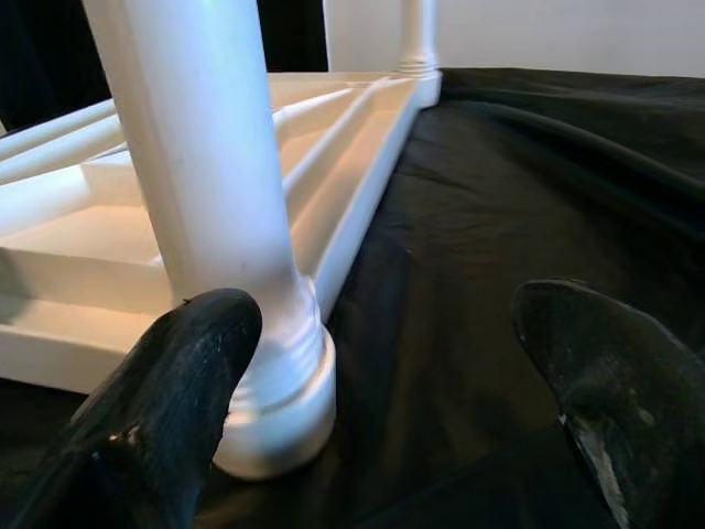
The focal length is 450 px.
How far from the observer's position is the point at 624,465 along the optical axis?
0.067 metres

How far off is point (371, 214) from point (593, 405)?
201 millimetres

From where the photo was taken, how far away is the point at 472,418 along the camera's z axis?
0.151 meters

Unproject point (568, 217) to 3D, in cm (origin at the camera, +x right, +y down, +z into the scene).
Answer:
(13.2, -2.6, 27.0)

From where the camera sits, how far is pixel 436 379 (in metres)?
0.167

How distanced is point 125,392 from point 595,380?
0.239 ft

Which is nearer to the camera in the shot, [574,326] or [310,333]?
[574,326]

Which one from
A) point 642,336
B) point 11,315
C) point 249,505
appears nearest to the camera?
point 642,336

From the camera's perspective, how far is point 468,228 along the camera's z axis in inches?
10.34

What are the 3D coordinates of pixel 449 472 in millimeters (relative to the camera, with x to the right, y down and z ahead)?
(29, 64, 134)

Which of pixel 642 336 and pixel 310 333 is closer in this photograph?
pixel 642 336

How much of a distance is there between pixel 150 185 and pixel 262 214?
2.7 centimetres

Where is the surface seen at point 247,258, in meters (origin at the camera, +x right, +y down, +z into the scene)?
(-0.026, 0.000, 0.111)

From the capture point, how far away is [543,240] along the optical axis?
0.250 metres

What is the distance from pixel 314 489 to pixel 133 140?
107mm

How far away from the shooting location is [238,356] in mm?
86

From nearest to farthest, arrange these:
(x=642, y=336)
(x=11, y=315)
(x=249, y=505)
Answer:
(x=642, y=336) → (x=249, y=505) → (x=11, y=315)

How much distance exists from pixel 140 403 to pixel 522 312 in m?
0.075

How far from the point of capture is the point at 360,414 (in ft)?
0.508

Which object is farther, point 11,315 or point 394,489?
point 11,315

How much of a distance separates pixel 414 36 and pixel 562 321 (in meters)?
0.463

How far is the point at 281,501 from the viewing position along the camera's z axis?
0.129 meters

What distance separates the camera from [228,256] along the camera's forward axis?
108 mm
